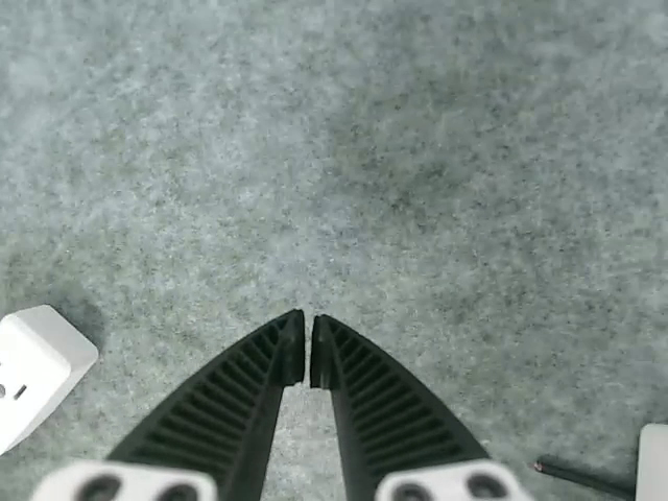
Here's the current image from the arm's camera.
Input: Distance of the spot at pixel (609, 469) from the lens?
Output: 16.0 centimeters
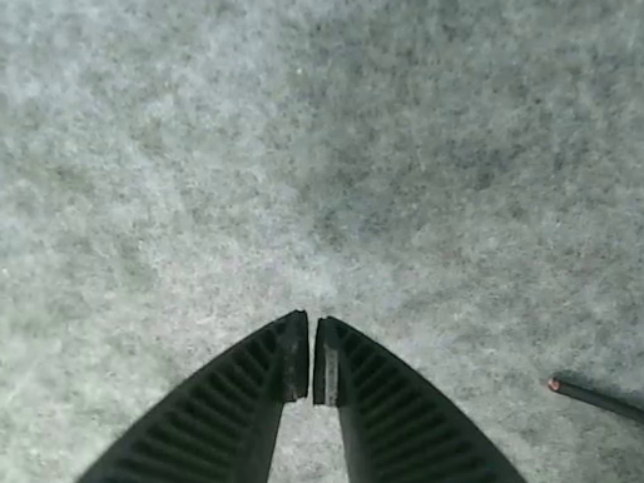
Input: Distance of the spot at pixel (460, 189) from the lens?
Output: 13.0 centimeters
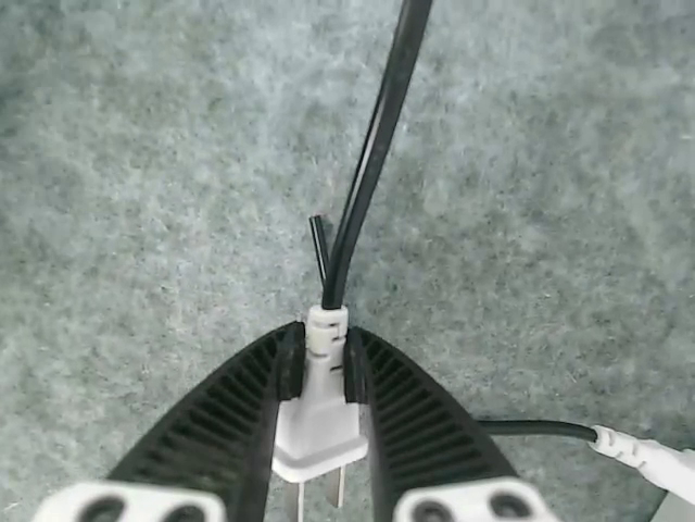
Input: Distance of the spot at pixel (404, 434) from the lens?
Output: 9.2 centimeters
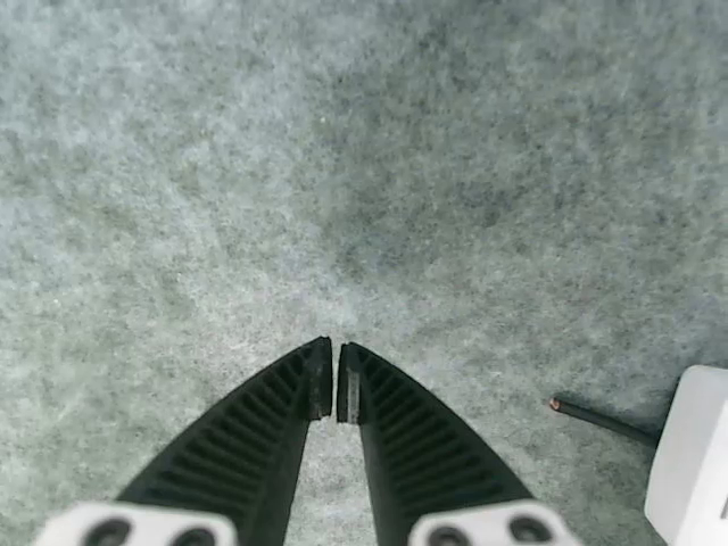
Input: Distance of the spot at pixel (209, 317) from the lens?
Output: 14.4 centimeters
